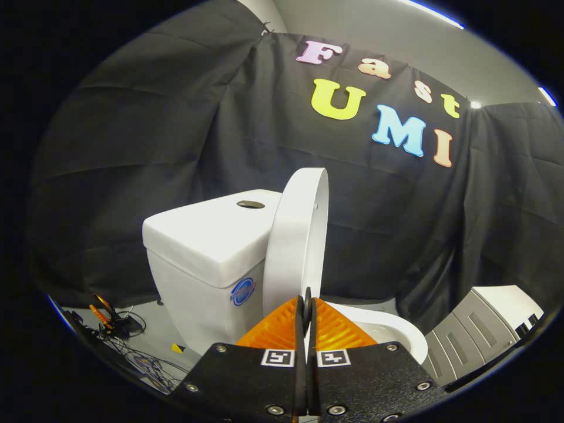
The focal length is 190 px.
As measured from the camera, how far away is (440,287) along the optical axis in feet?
2.569

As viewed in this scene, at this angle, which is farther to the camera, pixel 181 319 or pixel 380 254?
pixel 380 254

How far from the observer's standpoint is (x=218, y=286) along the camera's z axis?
0.473 ft

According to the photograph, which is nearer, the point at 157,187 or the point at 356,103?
the point at 157,187

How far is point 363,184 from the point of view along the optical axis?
916mm

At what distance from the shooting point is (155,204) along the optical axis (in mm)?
735

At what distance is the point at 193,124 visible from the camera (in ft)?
2.561

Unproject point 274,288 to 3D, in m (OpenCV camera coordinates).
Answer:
(-0.007, 0.066, 0.134)

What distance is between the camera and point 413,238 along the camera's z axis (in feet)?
3.026

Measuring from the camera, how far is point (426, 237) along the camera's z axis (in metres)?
0.916

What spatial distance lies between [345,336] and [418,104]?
1468 mm

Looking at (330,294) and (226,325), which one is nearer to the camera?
(226,325)

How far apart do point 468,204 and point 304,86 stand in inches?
50.18

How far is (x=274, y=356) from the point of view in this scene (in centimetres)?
6.1

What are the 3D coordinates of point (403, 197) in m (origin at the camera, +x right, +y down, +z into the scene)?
(0.659, -0.095, 0.899)

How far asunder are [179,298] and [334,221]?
866 millimetres

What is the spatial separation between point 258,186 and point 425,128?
1103 millimetres
